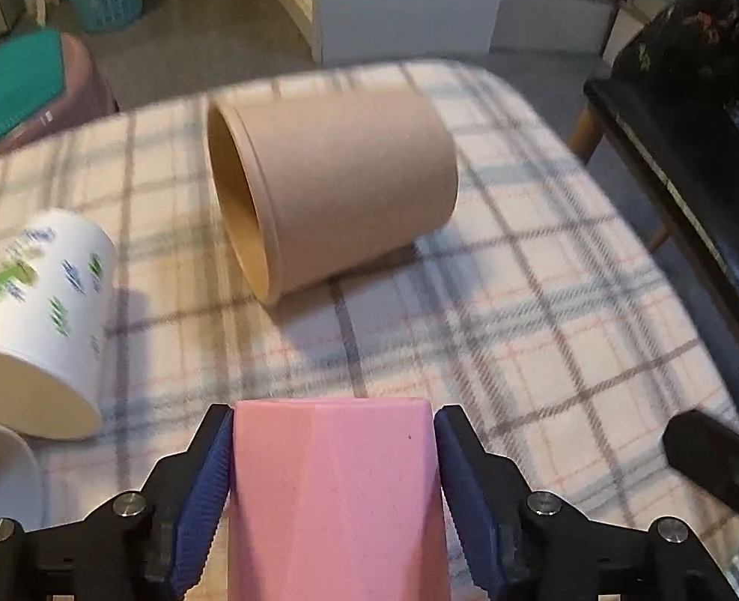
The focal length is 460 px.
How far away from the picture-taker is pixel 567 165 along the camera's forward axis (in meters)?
0.279

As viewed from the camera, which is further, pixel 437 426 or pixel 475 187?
pixel 475 187

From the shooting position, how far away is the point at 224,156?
0.204 metres

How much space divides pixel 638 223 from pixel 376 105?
109.6 cm

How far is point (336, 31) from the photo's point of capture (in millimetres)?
1173

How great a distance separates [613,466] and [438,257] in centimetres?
13.1

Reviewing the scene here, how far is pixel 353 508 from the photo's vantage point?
91 millimetres

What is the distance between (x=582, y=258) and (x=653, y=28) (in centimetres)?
62.5

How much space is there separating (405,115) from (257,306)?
0.105 meters

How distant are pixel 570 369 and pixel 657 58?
0.661 metres

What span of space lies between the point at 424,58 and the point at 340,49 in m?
0.288

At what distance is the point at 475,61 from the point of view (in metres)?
1.351

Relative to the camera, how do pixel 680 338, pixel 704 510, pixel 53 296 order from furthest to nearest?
1. pixel 680 338
2. pixel 704 510
3. pixel 53 296

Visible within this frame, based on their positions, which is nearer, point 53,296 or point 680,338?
point 53,296

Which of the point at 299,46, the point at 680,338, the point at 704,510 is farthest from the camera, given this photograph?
the point at 299,46

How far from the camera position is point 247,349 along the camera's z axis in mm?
193

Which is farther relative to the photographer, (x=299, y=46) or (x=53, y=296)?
(x=299, y=46)

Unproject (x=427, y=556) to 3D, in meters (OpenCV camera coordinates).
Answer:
(0.014, 0.056, 0.089)

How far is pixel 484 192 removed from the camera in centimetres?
25.6

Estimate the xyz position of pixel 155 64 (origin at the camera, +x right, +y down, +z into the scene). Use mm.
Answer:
(-687, -776, 1249)

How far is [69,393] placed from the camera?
13.0 cm

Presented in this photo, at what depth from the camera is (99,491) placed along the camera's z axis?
152 mm

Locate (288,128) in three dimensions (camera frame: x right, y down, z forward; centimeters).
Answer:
(-2.8, -6.1, 15.3)
